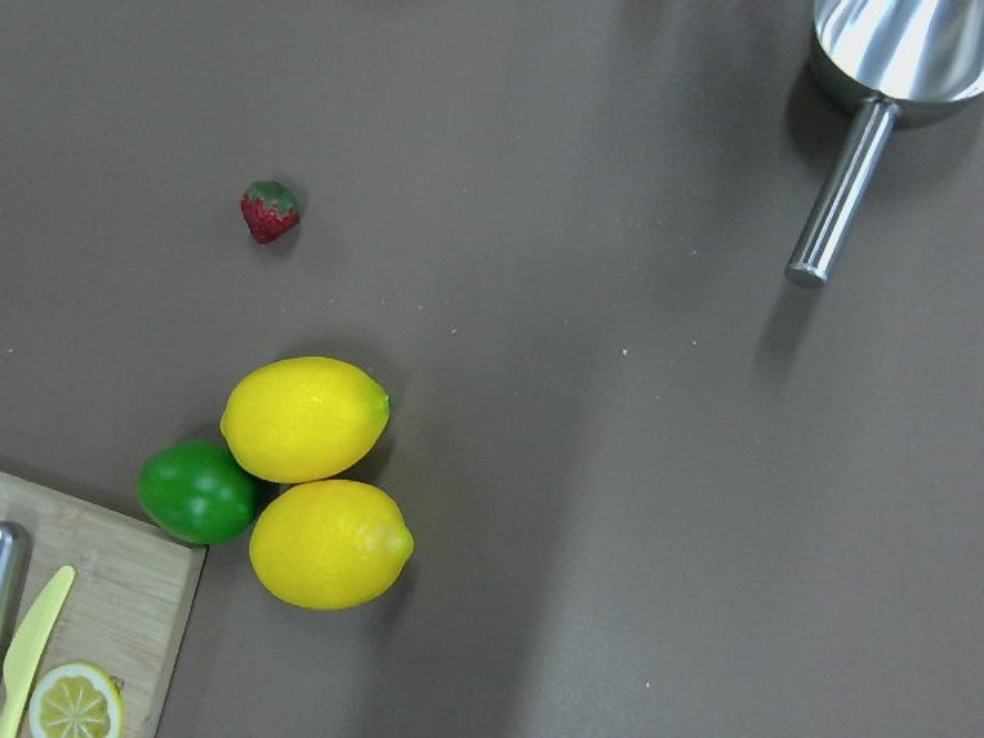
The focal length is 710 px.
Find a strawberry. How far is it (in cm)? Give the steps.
Position in the image: (268, 206)
Endpoints: (256, 182), (282, 233)
Span in pixels = sqrt((282 - 256)**2 + (233 - 182)**2) = 57 px
Physical span ~ 3.2 cm
Distance from the camera = focal length * physical span / span in pixels = 710 * 3.2 / 57 = 39.9 cm
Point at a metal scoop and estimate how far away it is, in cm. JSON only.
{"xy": [897, 60], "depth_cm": 35.5}
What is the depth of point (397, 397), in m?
0.411
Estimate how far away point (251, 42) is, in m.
0.450
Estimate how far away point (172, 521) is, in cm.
37.9
